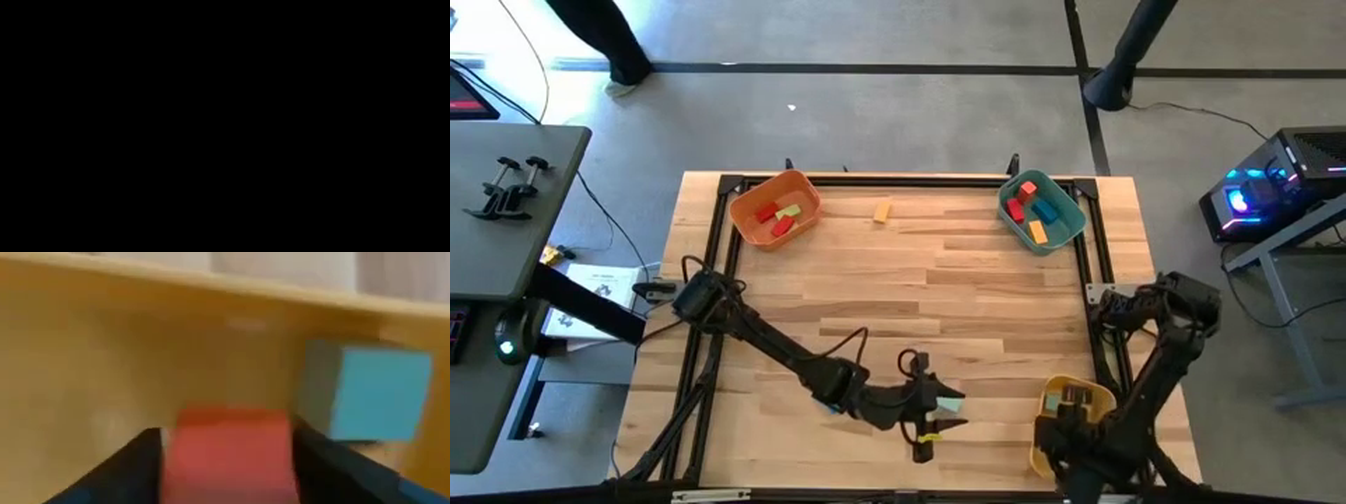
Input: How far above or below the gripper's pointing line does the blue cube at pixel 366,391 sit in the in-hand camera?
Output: Up: 0.8 centimeters
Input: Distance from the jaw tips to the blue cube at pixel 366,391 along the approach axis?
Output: ~1.8 centimeters
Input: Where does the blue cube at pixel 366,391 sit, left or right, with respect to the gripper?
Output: Right
